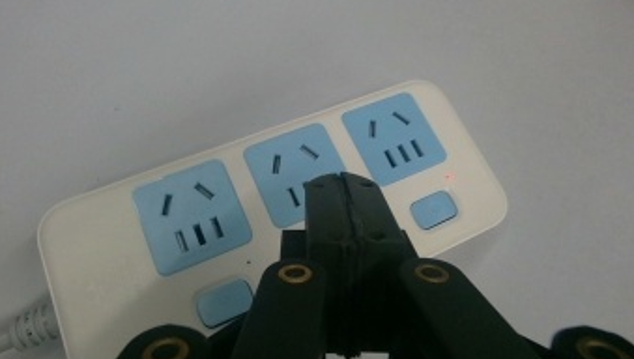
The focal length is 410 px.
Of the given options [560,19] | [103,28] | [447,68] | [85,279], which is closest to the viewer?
[85,279]

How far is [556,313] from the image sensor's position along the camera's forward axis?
18.3 centimetres

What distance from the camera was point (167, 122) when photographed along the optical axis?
0.185 meters

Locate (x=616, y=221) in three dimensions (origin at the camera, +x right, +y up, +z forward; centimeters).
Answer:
(14.7, -2.1, 20.4)

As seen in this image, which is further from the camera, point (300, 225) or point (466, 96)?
point (466, 96)

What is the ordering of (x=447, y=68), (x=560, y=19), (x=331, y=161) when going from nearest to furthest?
(x=331, y=161) → (x=447, y=68) → (x=560, y=19)

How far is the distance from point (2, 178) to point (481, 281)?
0.694 feet

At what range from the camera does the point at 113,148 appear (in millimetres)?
177

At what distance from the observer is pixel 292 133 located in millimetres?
160

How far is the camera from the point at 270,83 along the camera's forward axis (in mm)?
201

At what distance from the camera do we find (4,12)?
0.191m

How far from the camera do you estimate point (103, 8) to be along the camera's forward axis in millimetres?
201

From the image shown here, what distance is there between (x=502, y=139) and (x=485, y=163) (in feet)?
0.161

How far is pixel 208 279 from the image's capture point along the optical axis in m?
0.135

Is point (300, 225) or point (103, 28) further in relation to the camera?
point (103, 28)

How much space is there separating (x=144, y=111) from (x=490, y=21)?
0.196 meters

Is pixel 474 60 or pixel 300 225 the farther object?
pixel 474 60

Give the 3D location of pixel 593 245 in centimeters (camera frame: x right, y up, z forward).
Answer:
(13.2, -3.2, 19.7)

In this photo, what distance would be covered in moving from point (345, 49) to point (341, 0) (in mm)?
32

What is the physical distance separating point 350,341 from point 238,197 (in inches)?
3.37

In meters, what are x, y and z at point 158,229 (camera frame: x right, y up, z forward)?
(-0.055, -0.017, 0.138)

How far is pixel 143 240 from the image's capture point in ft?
0.446

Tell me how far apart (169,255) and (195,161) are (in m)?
0.036
